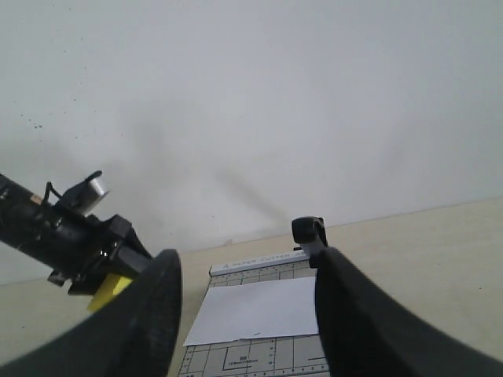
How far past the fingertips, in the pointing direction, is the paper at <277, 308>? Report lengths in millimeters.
306 mm
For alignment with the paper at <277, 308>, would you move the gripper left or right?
Right
